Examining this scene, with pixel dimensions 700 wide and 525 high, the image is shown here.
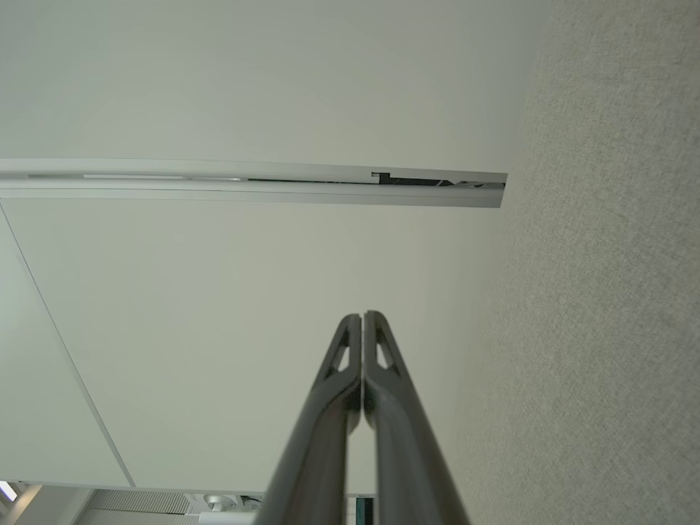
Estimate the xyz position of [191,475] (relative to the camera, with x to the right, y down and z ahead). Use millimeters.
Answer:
(-511, 682, 1110)

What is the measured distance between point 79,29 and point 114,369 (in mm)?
783

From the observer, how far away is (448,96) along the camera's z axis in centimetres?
63.0

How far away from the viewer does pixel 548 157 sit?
0.916ft

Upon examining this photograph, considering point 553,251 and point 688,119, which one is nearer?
point 688,119

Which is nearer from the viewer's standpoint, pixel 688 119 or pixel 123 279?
pixel 688 119

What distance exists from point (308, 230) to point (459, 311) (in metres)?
0.374

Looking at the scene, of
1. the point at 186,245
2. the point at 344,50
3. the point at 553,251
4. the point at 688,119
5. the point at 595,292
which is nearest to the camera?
the point at 688,119

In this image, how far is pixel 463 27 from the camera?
58.5 cm

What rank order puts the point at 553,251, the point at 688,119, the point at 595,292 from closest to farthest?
the point at 688,119 → the point at 595,292 → the point at 553,251

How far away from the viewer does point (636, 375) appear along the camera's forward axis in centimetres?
16.4

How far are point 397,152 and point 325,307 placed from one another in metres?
0.367

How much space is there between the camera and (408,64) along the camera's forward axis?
61.7cm

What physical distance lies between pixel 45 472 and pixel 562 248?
1.715 m

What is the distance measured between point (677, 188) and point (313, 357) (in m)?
0.813

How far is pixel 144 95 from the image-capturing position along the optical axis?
68.6 cm

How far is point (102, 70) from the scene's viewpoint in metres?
0.674

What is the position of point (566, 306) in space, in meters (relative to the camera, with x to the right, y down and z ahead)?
(0.141, 0.028, 0.228)

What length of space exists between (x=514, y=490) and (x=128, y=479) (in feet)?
4.376

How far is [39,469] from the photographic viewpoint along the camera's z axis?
118.9 centimetres

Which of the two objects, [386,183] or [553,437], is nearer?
[553,437]

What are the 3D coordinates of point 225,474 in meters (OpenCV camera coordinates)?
(-0.395, 0.670, 1.095)

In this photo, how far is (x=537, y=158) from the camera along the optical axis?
0.299m
